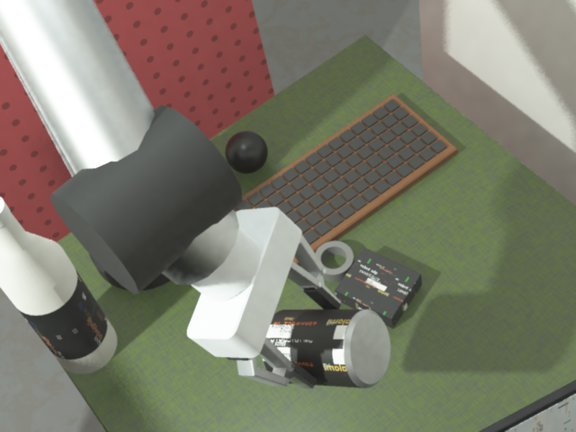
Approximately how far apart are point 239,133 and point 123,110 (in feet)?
1.731

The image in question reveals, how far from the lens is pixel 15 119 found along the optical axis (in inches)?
63.09

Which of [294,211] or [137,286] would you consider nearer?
[137,286]

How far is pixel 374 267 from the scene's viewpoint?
117.0cm

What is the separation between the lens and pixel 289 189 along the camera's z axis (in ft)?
4.155

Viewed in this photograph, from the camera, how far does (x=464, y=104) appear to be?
154.4 centimetres

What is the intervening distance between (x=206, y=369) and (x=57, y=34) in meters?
0.521

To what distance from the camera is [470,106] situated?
1533 millimetres

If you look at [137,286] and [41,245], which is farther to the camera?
[41,245]

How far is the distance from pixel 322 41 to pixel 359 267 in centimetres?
141.5

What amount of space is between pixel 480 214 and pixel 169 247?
570mm

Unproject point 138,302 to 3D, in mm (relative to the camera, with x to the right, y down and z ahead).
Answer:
(-187, 108, 1225)

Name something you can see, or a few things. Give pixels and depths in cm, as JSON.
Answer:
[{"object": "box", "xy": [379, 286], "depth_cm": 115.4}, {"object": "can", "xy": [333, 345], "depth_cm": 90.6}]

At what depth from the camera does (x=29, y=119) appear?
162.1 centimetres

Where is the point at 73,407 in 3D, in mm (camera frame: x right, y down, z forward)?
(-444, 395, 2020)

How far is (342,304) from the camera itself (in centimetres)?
117.9

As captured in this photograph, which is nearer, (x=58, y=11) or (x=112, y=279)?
(x=58, y=11)

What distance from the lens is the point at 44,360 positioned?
209.2 cm
